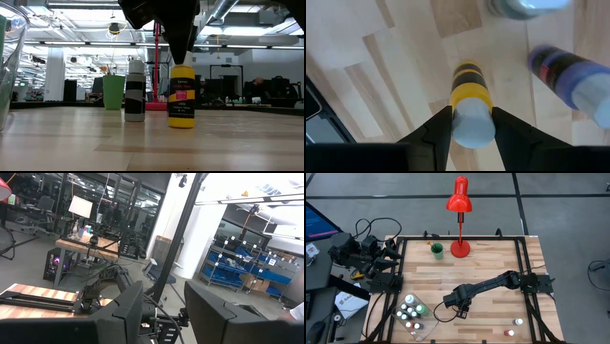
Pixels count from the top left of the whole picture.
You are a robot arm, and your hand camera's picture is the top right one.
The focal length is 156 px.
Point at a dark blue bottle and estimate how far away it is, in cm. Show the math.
Position in the image: (565, 78)
Edges: (563, 101), (589, 59)
Apparent span = sqrt((589 - 563)**2 + (101 - 59)**2) = 49 px
Real span ~ 3.3 cm
Distance = focal length * real span / apparent span = 156 * 3.3 / 49 = 10.5 cm
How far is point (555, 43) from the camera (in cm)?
16.2
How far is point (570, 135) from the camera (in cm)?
21.1
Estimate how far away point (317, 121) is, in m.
0.229
